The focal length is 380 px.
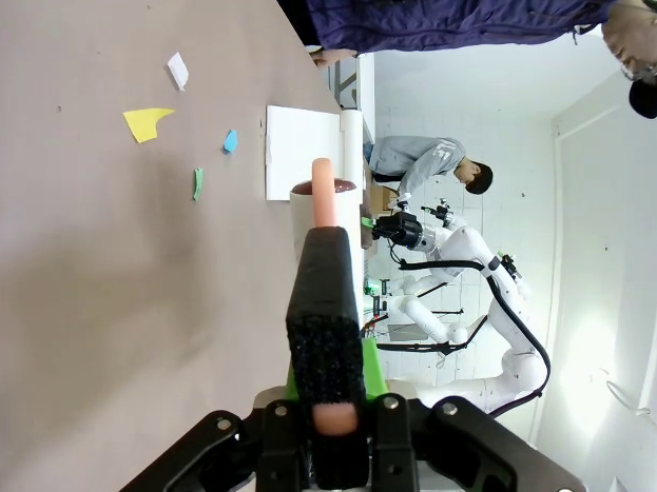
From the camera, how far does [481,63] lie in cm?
303.0

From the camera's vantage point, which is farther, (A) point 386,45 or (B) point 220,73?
(A) point 386,45

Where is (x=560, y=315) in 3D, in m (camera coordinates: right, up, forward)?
(2.427, -0.703, 3.435)

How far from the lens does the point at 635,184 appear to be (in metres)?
2.151

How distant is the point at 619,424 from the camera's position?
2.044 meters

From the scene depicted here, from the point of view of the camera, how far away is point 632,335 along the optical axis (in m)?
2.104

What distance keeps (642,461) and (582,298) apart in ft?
5.528

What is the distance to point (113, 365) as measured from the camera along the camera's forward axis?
170 mm

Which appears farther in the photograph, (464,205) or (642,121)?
(464,205)

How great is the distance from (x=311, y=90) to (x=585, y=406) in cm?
350.4

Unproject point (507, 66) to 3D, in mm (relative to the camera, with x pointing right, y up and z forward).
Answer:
(1597, 1641, 2925)

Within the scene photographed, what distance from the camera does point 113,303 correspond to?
0.568 ft

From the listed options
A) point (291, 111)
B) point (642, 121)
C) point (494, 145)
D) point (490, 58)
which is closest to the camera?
point (291, 111)

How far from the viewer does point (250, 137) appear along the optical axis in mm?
350

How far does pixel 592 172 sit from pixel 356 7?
3.286m

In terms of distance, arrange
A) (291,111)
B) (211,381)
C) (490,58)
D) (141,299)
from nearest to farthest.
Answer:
(141,299), (211,381), (291,111), (490,58)

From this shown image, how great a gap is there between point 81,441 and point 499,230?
4323mm

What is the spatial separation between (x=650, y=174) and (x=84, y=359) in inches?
119.05

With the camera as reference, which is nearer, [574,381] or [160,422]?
[160,422]

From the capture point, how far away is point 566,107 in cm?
321.7

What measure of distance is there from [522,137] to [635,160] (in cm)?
177.6

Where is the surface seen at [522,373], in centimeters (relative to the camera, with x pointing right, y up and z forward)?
(56.2, -36.5, 96.2)

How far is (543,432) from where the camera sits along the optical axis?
3.439m
